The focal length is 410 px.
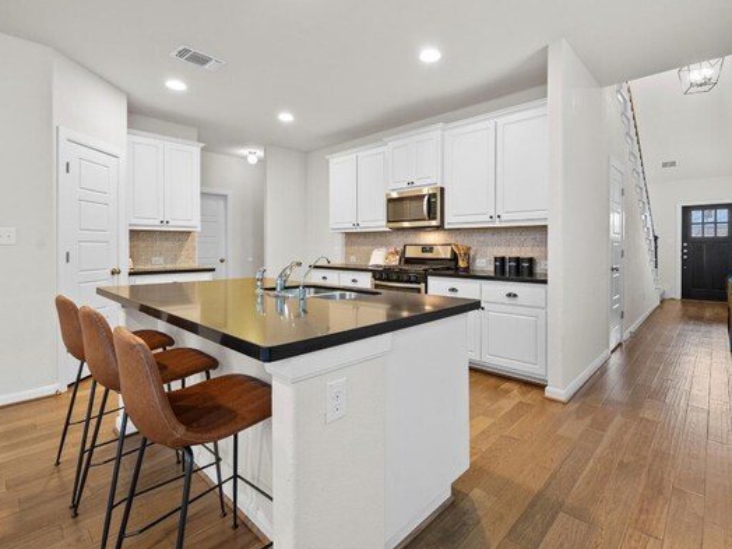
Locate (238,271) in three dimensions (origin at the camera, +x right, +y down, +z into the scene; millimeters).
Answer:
(-2149, -48, 7021)

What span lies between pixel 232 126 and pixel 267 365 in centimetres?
488

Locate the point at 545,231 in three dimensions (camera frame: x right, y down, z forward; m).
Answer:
(1.78, -0.43, 3.97)

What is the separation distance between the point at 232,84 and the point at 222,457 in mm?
3334

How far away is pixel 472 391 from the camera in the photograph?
129 inches

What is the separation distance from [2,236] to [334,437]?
325 centimetres

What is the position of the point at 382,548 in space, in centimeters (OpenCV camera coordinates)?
(6, 95, 142)

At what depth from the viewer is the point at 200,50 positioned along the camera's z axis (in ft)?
10.7

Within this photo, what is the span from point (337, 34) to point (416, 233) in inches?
103

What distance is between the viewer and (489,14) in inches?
104

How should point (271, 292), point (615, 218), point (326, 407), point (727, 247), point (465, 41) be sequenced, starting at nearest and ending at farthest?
point (326, 407) < point (271, 292) < point (465, 41) < point (615, 218) < point (727, 247)

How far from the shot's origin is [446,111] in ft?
15.1

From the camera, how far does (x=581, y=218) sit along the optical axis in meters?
3.35

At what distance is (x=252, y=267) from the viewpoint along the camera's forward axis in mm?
7199

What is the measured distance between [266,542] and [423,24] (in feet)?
10.2

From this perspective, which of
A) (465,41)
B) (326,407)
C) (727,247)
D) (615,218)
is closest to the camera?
(326,407)

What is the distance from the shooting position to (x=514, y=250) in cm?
419

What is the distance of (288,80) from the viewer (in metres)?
3.81

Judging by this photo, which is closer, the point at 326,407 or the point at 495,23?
the point at 326,407

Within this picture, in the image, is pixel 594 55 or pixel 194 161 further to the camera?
pixel 194 161

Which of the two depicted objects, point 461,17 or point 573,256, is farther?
point 573,256

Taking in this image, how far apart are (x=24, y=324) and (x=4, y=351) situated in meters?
0.22

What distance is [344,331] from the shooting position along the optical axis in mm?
1245
